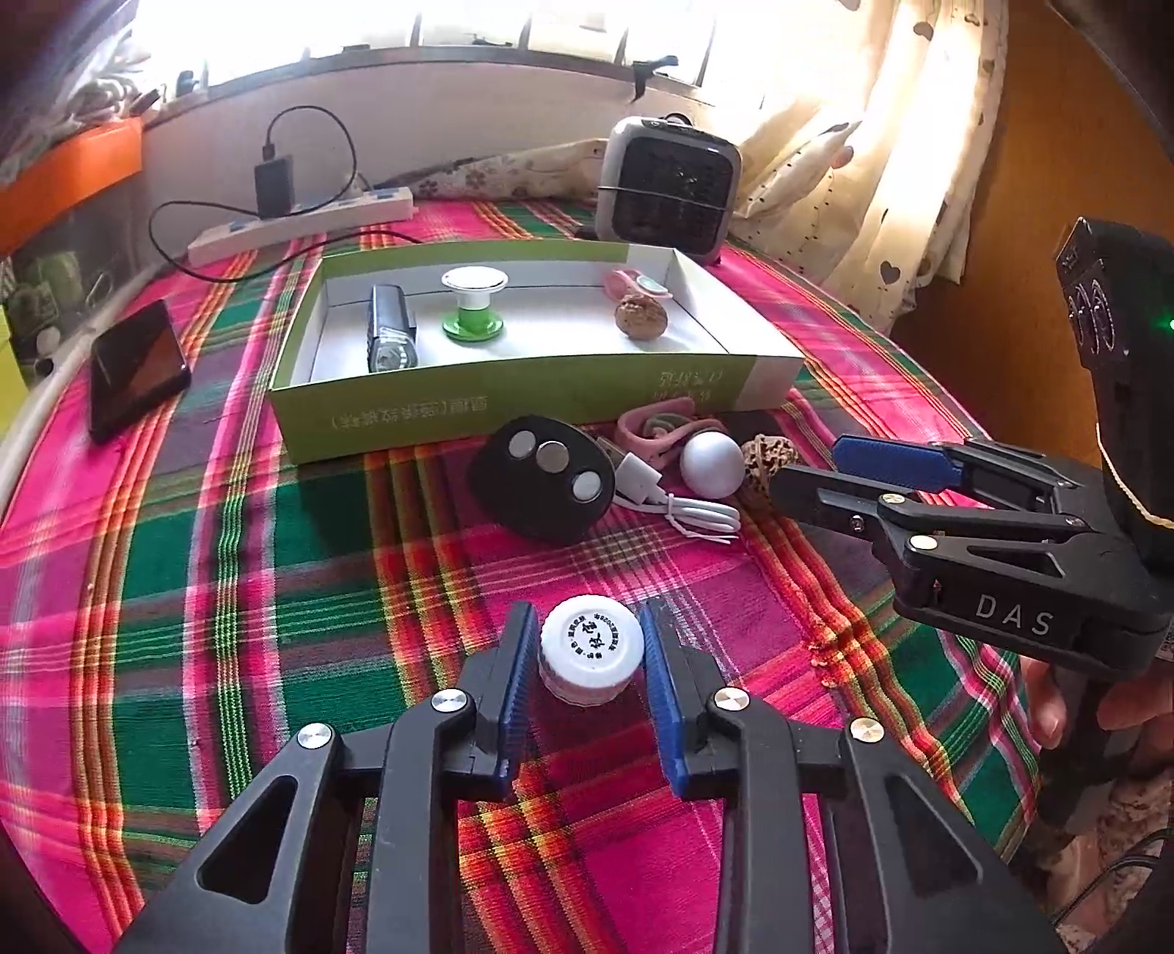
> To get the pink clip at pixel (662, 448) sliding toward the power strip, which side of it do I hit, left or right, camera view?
Right
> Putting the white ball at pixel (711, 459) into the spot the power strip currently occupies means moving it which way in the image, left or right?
Left
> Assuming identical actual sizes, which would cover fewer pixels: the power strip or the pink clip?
The power strip
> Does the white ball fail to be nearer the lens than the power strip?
No
